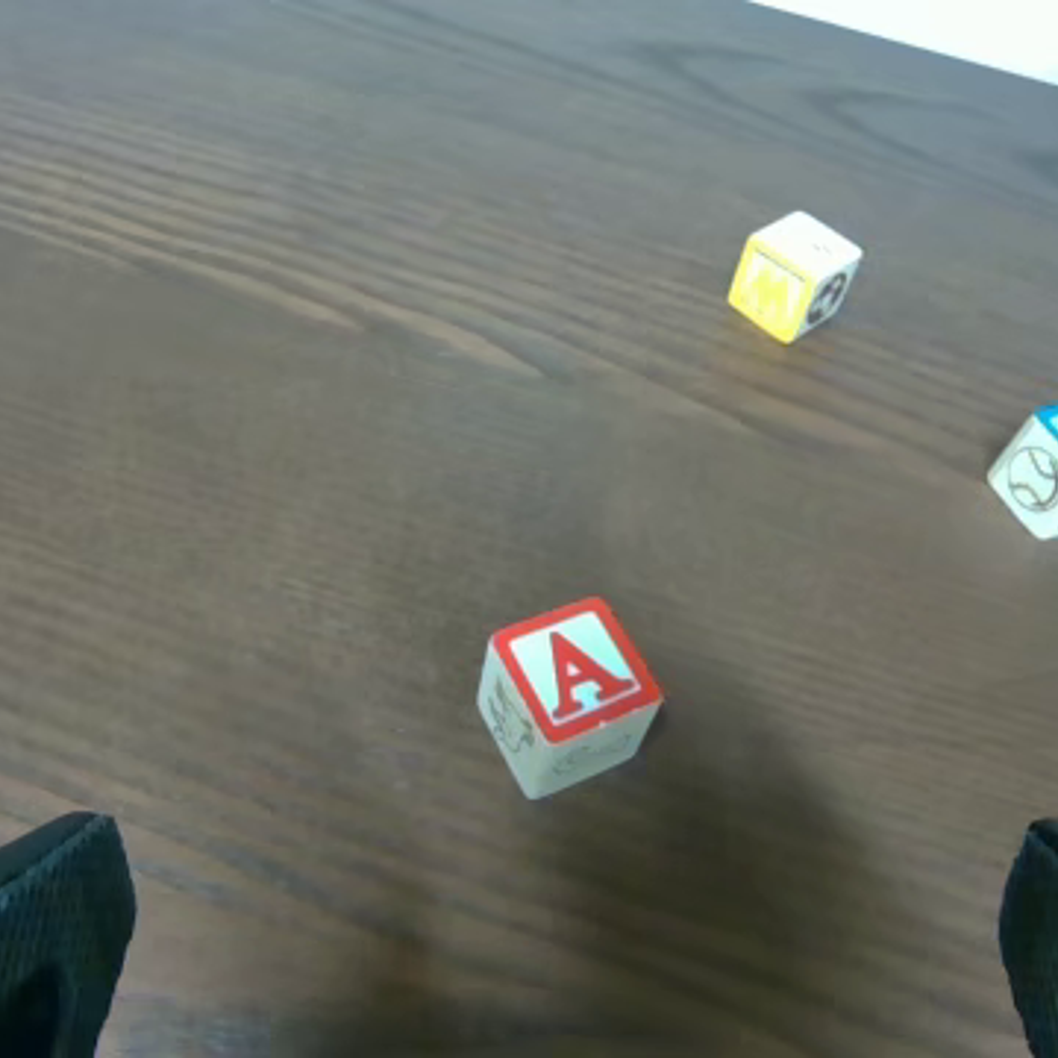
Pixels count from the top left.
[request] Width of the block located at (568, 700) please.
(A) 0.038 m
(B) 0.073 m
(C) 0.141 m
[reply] A
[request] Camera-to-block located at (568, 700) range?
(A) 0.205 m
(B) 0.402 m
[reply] A
